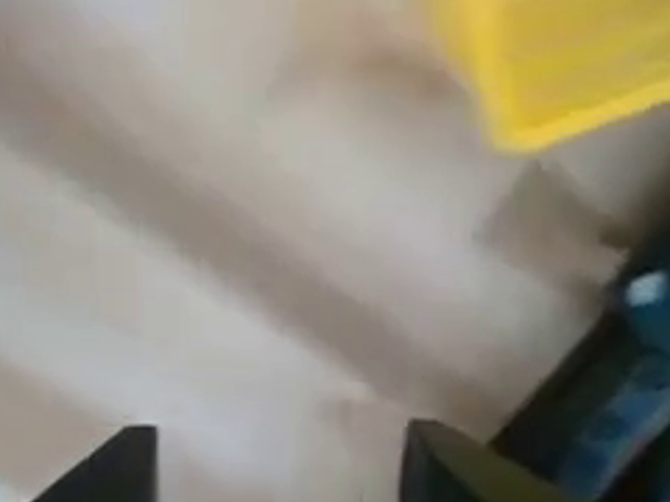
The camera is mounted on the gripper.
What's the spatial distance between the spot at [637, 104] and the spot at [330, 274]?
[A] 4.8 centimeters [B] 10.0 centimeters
[B] 10.0 centimeters

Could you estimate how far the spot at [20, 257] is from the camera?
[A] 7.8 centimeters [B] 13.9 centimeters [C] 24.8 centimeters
[C] 24.8 centimeters

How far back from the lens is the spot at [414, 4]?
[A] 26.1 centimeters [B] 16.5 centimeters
[A] 26.1 centimeters

